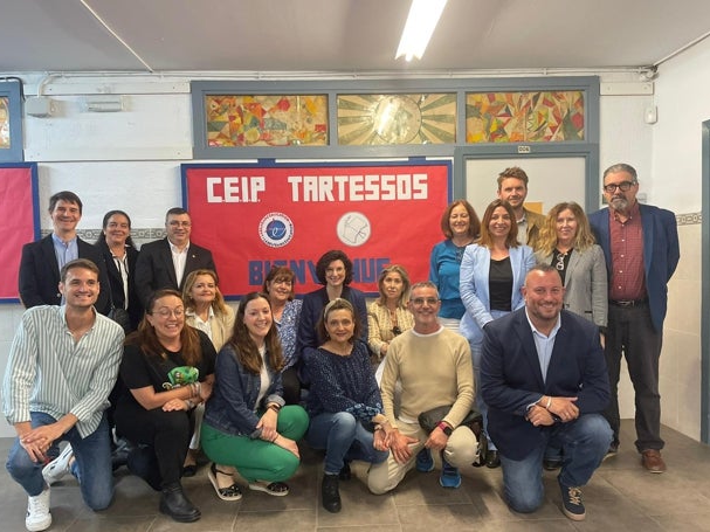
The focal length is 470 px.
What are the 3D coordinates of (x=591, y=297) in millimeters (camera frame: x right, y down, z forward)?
(1475, 197, 2949)

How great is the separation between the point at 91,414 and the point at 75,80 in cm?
278

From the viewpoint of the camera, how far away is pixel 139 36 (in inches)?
125

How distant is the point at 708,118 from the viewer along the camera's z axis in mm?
3374

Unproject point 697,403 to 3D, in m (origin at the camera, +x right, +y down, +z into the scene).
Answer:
(2.51, 1.01, 3.47)

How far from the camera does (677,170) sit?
12.1 feet

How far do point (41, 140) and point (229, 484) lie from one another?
3.12 metres

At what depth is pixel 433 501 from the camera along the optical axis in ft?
8.49

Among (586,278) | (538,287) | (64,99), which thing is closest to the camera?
(538,287)

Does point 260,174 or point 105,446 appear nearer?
point 105,446

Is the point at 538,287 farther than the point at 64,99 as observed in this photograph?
No

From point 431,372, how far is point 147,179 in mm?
2755

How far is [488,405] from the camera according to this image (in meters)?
2.55

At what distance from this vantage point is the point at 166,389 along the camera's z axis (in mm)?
2556

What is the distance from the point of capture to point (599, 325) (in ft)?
9.59

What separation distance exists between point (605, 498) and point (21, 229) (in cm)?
451

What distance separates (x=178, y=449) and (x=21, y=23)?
9.37 ft

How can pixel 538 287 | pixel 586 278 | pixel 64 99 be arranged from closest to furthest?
1. pixel 538 287
2. pixel 586 278
3. pixel 64 99

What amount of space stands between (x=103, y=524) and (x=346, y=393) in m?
1.43

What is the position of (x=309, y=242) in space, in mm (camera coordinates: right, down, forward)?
(-384, -197, 3928)

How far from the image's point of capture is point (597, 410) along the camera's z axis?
244cm

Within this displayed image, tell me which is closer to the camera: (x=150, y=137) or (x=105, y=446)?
(x=105, y=446)

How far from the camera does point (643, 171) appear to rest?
397 cm
